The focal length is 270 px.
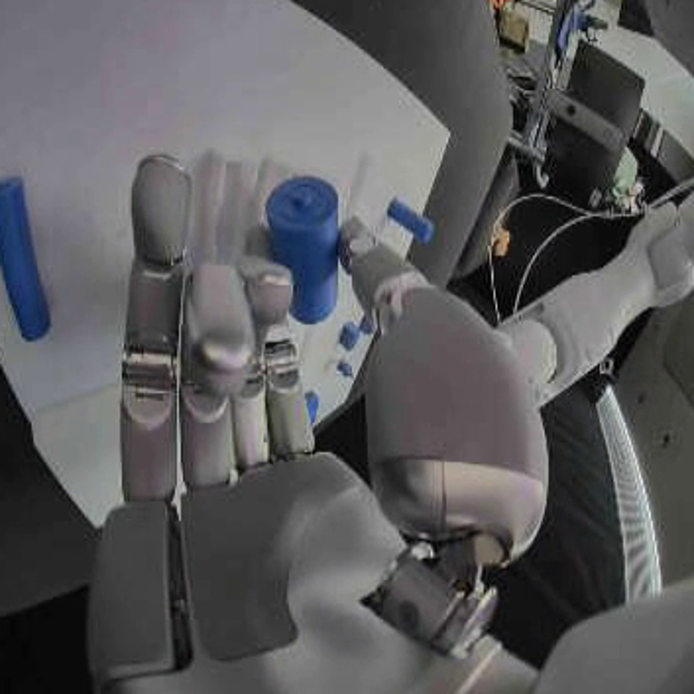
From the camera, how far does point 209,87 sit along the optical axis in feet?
0.25

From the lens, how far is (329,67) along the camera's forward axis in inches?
4.37

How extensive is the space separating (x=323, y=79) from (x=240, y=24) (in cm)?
5.5

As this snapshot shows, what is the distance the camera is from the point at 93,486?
12.7 cm

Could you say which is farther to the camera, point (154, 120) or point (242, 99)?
point (242, 99)

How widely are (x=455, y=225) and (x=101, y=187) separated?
1.745ft

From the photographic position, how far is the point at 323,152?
5.57 inches

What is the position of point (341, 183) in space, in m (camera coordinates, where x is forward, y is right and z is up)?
(0.167, -0.002, 0.089)

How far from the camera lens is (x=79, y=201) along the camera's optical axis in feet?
0.20

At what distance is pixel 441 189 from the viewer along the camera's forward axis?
32.7 centimetres

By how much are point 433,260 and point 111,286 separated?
47.6 cm

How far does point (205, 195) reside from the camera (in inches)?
4.05

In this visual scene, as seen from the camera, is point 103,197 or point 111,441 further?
point 111,441

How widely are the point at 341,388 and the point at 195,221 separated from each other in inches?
12.94

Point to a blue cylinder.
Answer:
[305, 246]

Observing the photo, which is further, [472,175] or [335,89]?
[472,175]

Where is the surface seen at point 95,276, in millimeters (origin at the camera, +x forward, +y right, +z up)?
(80, -109, 21)

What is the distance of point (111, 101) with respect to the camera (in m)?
0.05
